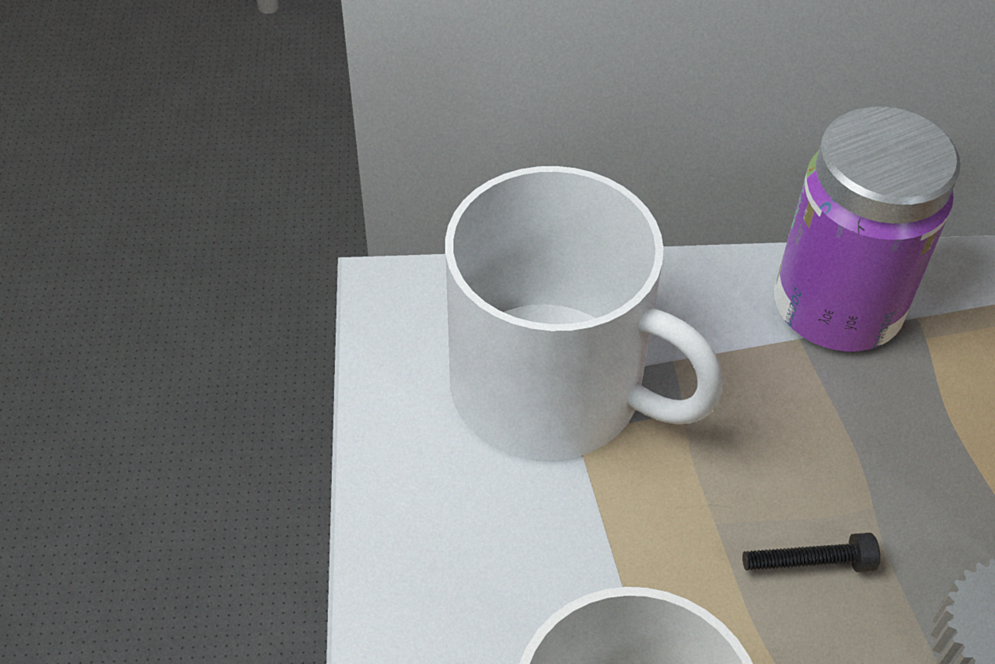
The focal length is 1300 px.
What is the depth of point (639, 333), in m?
0.508
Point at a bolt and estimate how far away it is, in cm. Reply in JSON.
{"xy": [851, 553], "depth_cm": 51.4}
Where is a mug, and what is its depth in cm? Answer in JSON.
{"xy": [560, 276], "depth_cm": 58.1}
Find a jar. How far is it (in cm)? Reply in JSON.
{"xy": [866, 227], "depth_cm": 52.1}
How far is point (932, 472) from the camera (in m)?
0.550
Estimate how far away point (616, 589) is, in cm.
42.5
